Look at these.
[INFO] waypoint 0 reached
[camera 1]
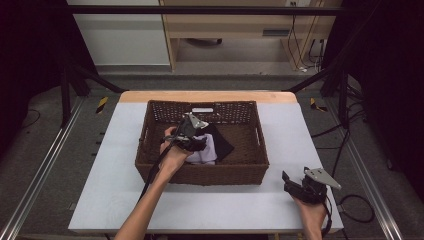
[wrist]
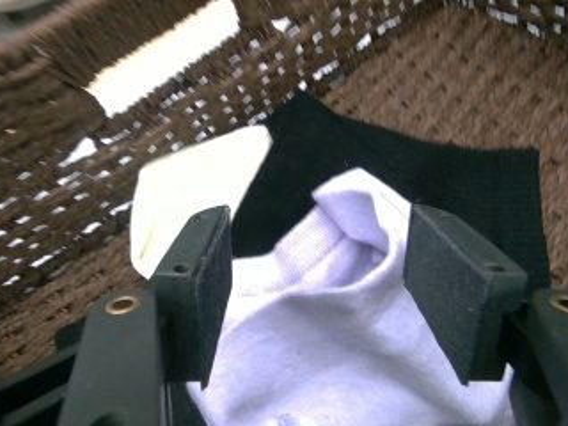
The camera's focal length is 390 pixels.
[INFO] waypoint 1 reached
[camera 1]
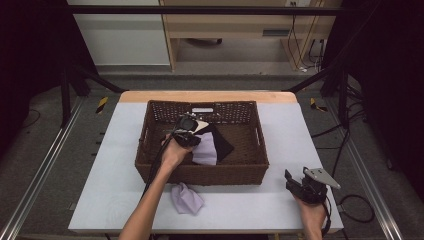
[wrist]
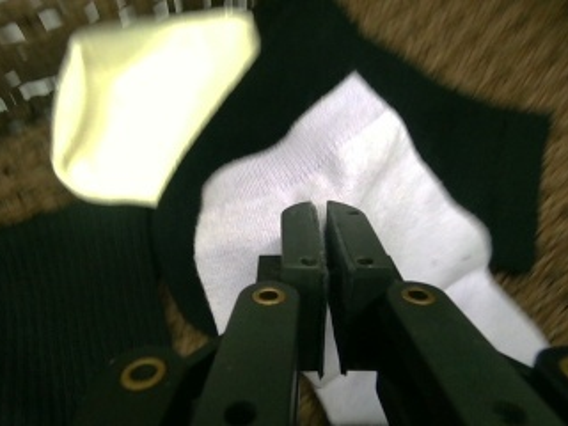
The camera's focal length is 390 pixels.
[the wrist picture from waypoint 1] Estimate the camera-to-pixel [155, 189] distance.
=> It's 14.8 centimetres away.
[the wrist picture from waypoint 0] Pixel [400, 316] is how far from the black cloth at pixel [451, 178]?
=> 10.3 centimetres or so.
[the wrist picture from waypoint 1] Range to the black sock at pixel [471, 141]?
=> About 16.4 centimetres.
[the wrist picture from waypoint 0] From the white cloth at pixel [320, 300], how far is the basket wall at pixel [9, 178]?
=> Around 14.8 centimetres.
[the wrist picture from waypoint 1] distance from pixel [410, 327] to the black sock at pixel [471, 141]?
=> 12.6 centimetres
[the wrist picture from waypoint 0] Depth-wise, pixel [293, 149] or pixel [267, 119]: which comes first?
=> Pixel [293, 149] is in front.
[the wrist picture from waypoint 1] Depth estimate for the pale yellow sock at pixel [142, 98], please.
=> That's 15.1 centimetres.
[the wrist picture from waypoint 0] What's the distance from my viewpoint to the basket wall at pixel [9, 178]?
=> It's roughly 16.9 centimetres from the lens.
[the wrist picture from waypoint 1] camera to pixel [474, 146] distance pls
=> Roughly 16.4 centimetres.
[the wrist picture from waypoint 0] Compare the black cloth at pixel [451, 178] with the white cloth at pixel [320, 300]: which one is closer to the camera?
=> The white cloth sits closer.
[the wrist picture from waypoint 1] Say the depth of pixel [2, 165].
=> Its depth is about 15.8 centimetres.
